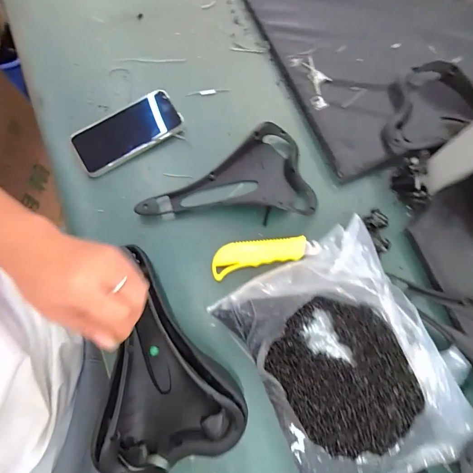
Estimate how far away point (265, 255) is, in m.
0.439
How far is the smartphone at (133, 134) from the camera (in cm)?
49.8
